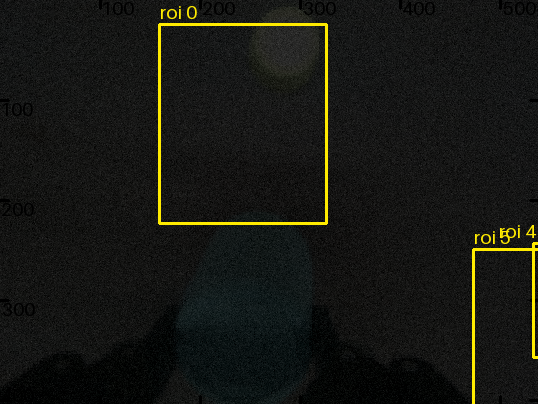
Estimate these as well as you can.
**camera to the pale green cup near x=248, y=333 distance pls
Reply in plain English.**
The camera sees the pale green cup near x=248, y=333 at a depth of 124 mm.

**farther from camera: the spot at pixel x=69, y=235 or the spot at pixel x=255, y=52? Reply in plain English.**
Of the spot at pixel x=69, y=235 and the spot at pixel x=255, y=52, the camera is farther from the spot at pixel x=69, y=235.

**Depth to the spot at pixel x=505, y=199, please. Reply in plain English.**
The image puts the spot at pixel x=505, y=199 at a depth of 396 mm.

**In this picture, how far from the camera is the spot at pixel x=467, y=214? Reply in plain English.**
From the lens, the spot at pixel x=467, y=214 is about 403 mm away.

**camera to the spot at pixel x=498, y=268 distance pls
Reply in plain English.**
The camera's distance to the spot at pixel x=498, y=268 comes out to 423 mm.

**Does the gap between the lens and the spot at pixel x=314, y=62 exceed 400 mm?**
No.

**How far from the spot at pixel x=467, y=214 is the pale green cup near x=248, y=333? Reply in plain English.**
Taking depth into account, the pale green cup near x=248, y=333 and the spot at pixel x=467, y=214 are 379 mm apart.

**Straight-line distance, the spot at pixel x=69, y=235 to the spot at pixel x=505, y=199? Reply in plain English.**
The direct distance between the spot at pixel x=69, y=235 and the spot at pixel x=505, y=199 works out to 550 mm.

